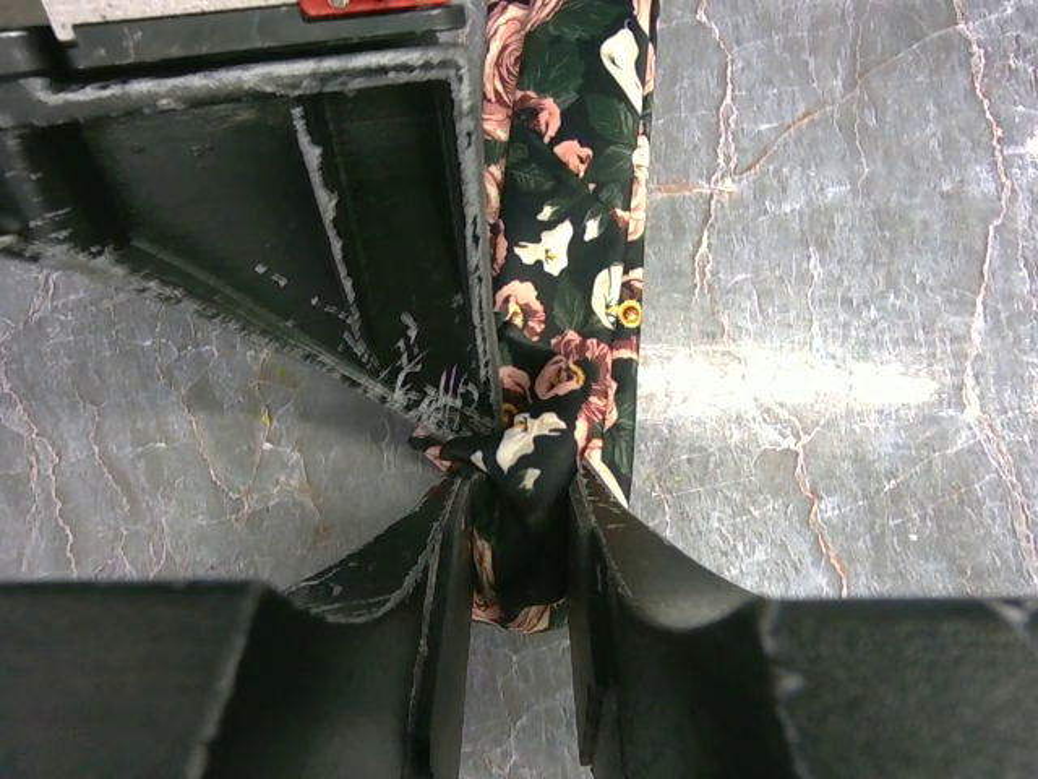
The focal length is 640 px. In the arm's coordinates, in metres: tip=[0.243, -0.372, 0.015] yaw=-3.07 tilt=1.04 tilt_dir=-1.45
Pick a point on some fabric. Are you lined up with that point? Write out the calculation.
Fabric: at (571, 64)
Spot straight below the gripper: (521, 471)
Offset right in the picture ≈ 0.013 m
Offset up in the picture ≈ 0.101 m
Picture right, in the arm's axes = (cos(yaw), sin(yaw)) = (cos(-3.07), sin(-3.07)) = (-0.997, -0.072)
Picture up, in the arm's axes = (-sin(yaw), cos(yaw)) = (0.072, -0.997)
Move = offset right × picture right + offset up × picture up = 0.013 × (-0.997, -0.072) + 0.101 × (0.072, -0.997) = (-0.006, -0.102) m
Goal = tip + move = (0.243, -0.372) + (-0.006, -0.102) = (0.237, -0.474) m
Distance to move = √((-0.006)² + (-0.102)²) = 0.102 m
Lined up (within 0.02 m)? 0.102 ≥ 0.02, so no
